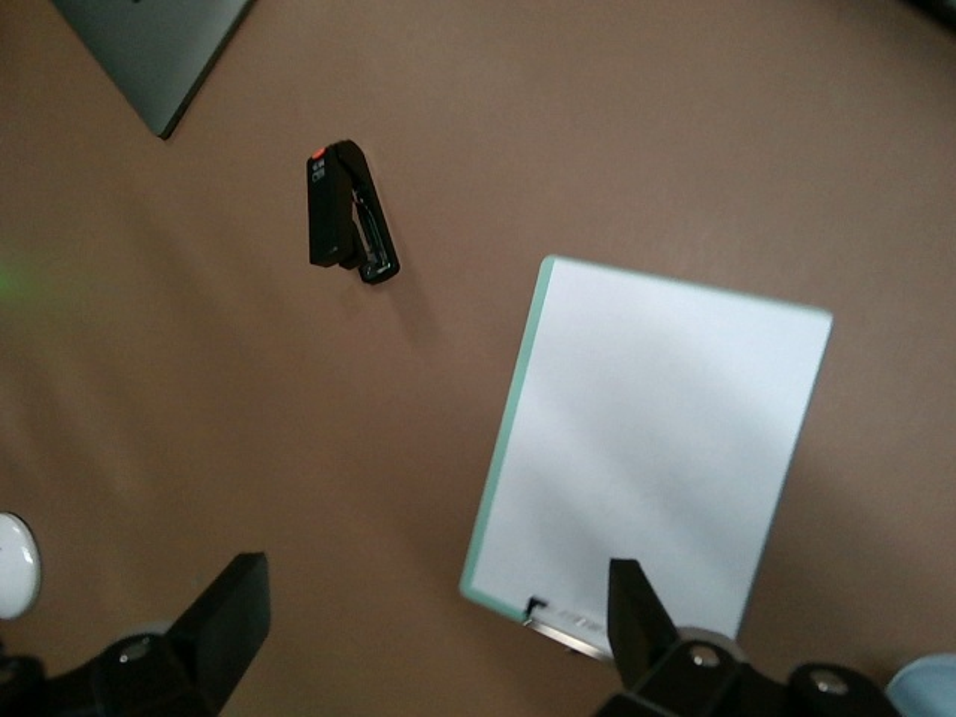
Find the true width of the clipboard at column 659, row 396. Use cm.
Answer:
~22 centimetres
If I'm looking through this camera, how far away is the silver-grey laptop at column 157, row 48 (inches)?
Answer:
~26 inches
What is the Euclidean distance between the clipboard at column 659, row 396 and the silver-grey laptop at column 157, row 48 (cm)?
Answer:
~68 centimetres
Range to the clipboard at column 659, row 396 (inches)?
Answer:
~18 inches
